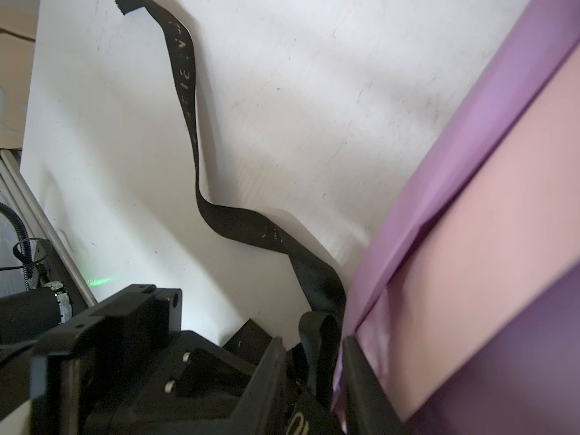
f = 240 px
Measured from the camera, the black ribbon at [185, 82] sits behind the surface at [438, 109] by 8.7 cm.
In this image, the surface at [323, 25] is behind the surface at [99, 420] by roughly 3.9 cm.
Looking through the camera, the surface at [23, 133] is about 42.8 cm away.
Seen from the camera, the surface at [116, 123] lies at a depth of 27.7 cm.
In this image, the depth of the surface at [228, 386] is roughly 14.6 cm.
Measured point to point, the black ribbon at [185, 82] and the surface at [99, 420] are 19.9 cm apart.
